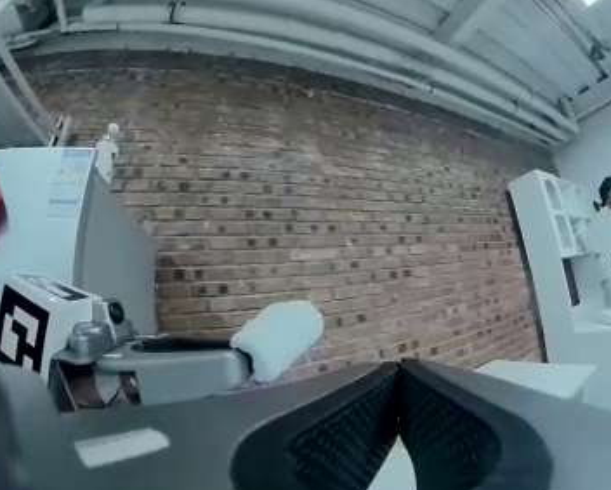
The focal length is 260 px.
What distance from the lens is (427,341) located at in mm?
1130

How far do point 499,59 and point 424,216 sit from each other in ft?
5.08

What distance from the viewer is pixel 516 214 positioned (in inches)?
59.41

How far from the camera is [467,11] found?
100.9 cm

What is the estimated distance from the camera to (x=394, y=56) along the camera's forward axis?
48.07 inches

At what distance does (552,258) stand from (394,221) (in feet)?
3.62

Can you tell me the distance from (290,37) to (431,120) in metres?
1.05

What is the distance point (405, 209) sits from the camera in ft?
4.26

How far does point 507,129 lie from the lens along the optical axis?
1.75 meters

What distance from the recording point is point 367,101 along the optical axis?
144.5cm

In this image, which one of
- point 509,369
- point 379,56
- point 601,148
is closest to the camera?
point 509,369

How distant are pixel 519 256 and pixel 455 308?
0.78 metres

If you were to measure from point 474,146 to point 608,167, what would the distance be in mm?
1554

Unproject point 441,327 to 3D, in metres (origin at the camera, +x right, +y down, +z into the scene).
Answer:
(0.660, 0.431, 1.165)

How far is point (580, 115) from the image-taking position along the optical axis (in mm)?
1477

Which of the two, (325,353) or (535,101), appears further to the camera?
(535,101)

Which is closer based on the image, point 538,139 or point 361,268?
point 361,268

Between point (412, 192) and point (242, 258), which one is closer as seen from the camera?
point (242, 258)

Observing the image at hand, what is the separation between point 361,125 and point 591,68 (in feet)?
7.73

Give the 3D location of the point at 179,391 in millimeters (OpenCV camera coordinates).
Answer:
(-85, 91, 162)

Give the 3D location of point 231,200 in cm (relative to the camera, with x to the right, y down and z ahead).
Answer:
(-30.9, -17.9, 112.7)

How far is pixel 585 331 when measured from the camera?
0.93m

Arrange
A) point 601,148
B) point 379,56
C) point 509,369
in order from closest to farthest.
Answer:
1. point 509,369
2. point 379,56
3. point 601,148
